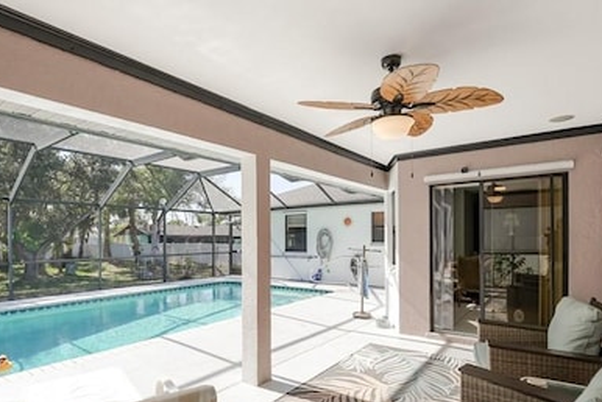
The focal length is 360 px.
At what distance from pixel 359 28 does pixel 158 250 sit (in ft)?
31.6

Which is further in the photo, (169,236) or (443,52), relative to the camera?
(169,236)

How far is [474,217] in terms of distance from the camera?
16.6 feet

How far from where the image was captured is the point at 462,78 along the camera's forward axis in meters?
2.84

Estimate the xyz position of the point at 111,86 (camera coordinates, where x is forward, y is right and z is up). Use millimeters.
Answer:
(2364, -1219, 718)

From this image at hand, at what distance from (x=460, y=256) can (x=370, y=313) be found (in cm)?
199

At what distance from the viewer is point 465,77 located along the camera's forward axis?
281cm

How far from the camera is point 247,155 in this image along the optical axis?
343 centimetres

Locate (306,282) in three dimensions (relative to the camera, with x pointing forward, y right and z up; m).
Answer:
(10.89, 0.14, -2.54)

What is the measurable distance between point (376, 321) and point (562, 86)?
399cm

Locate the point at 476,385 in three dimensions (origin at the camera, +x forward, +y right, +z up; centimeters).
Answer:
(201, 99, -105)

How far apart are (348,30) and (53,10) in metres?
1.55

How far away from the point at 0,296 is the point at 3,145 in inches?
126

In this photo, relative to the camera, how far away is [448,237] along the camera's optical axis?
511 cm

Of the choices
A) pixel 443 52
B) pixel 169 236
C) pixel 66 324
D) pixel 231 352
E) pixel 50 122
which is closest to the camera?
pixel 443 52

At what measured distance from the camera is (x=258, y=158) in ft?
11.4

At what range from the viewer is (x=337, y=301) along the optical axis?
25.0 ft

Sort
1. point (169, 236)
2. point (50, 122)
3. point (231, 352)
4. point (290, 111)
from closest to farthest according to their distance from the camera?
1. point (290, 111)
2. point (231, 352)
3. point (50, 122)
4. point (169, 236)

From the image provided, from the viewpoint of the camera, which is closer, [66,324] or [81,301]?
[66,324]

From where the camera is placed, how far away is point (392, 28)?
2.15m

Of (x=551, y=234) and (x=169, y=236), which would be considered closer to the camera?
(x=551, y=234)

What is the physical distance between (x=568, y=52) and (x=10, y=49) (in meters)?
3.27

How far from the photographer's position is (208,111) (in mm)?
3018
